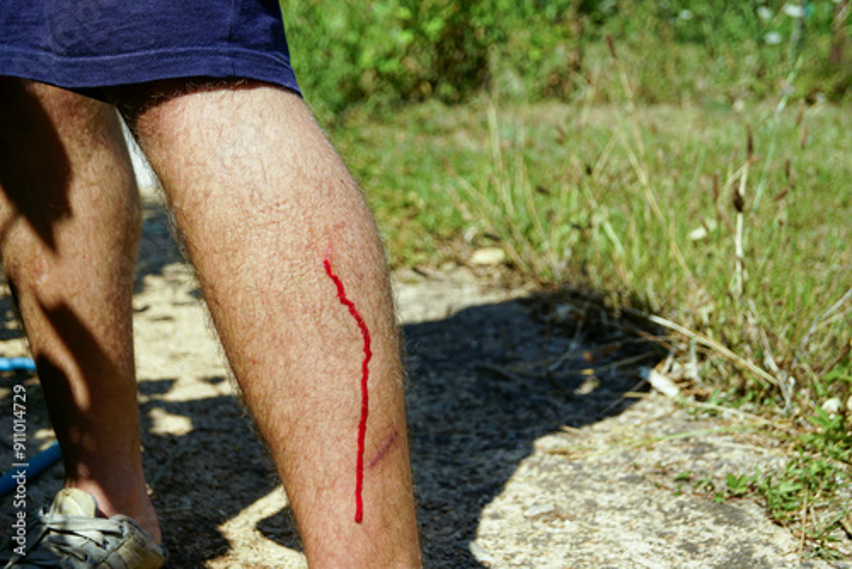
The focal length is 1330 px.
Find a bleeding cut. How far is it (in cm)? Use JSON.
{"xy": [363, 390], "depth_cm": 83.0}
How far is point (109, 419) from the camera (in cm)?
106.6
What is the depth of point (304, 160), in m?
0.85
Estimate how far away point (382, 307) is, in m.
0.85
